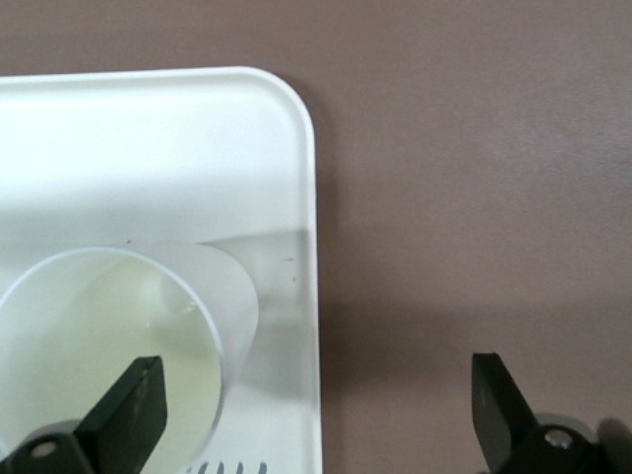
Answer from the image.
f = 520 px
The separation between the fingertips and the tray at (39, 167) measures 16.9 cm.
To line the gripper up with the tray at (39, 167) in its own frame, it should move 13.5 cm left and 5.3 cm up.
